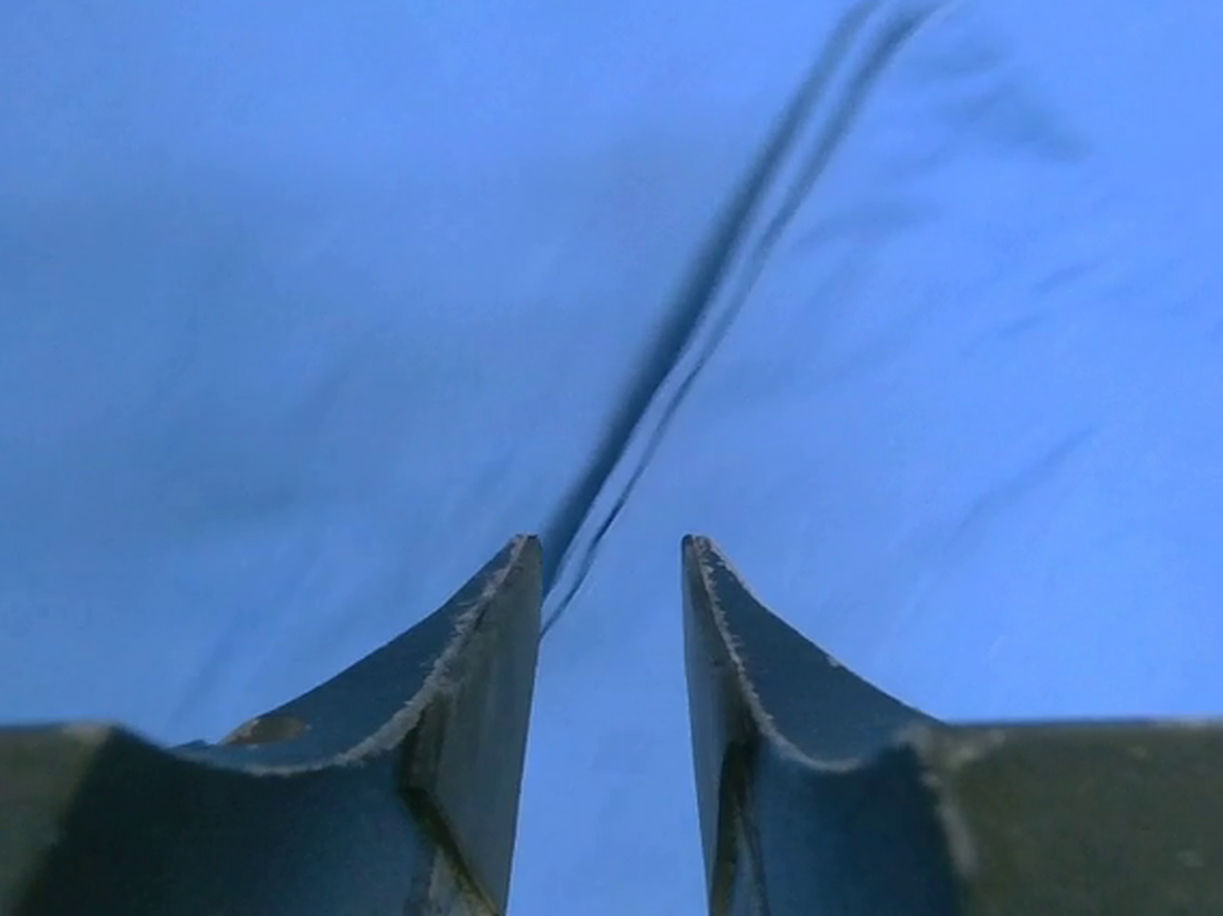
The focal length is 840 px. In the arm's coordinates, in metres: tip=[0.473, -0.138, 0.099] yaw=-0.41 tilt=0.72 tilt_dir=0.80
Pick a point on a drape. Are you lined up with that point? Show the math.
Drape: at (284, 209)
Going straight down, the gripper lands at: (538, 450)
Error right in the picture ≈ -0.059 m
Error up in the picture ≈ 0.060 m
Picture right, in the arm's axes = (cos(yaw), sin(yaw)) = (cos(-0.41), sin(-0.41)) = (0.917, -0.399)
Picture up, in the arm's axes = (-sin(yaw), cos(yaw)) = (0.399, 0.917)
Move = error right × picture right + error up × picture up = -0.059 × (0.917, -0.399) + 0.060 × (0.399, 0.917) = (-0.030, 0.079) m
Target = tip + move = (0.473, -0.138) + (-0.030, 0.079) = (0.443, -0.059) m
Distance to move = √((-0.030)² + 0.079²) = 0.085 m
Lined up (within 0.02 m)? 0.085 ≥ 0.02, so no
